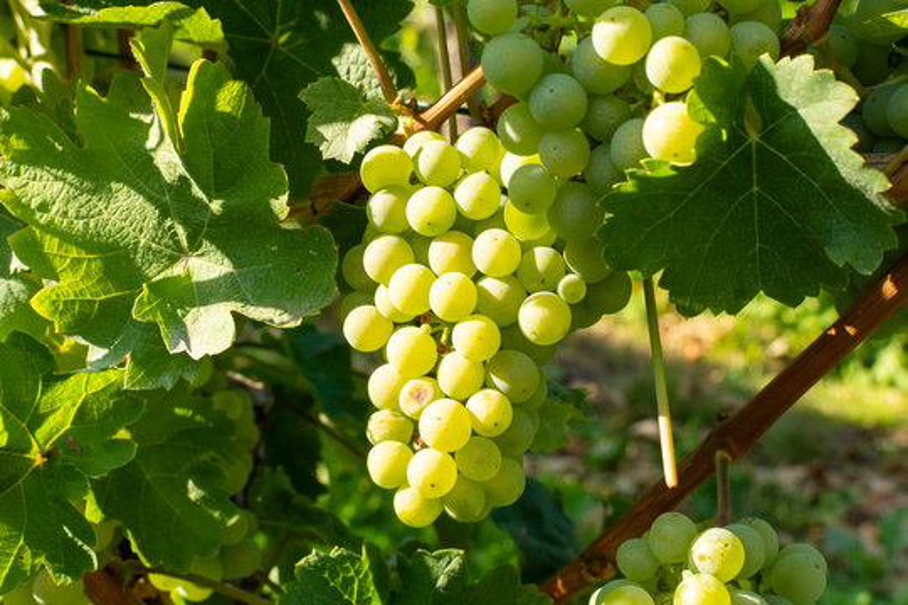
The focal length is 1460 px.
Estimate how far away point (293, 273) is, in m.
0.450
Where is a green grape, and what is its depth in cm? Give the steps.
Position in the image: (512, 64)
Opposite edges: (495, 39), (528, 91)
Span in pixels = √((528 − 495)² + (91 − 39)²) = 62 px
Physical span ≈ 1.8 cm
Distance from the camera = focal length × physical span / span in pixels = 1460 × 1.8 / 62 = 42.4 cm
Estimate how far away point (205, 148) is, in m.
0.453
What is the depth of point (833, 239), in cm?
41.8
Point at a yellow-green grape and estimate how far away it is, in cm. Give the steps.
Position in the image: (671, 133)
Opposite edges: (661, 105), (681, 162)
Span in pixels = √((681 − 661)² + (162 − 105)²) = 60 px
Physical span ≈ 1.7 cm
Distance from the camera = focal length × physical span / span in pixels = 1460 × 1.7 / 60 = 41.4 cm
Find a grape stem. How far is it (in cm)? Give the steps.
Position in the image: (659, 385)
Opposite edges: (649, 278), (671, 486)
Span in pixels = √((671 − 649)² + (486 − 278)²) = 209 px
Physical span ≈ 6.3 cm
Distance from the camera = focal length × physical span / span in pixels = 1460 × 6.3 / 209 = 44.0 cm
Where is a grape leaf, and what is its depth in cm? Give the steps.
Position in the image: (754, 194)
Opposite edges: (616, 268), (851, 136)
Span in pixels = √((851 − 616)² + (268 − 136)²) = 270 px
Physical span ≈ 7.7 cm
Distance from the camera = focal length × physical span / span in pixels = 1460 × 7.7 / 270 = 41.6 cm
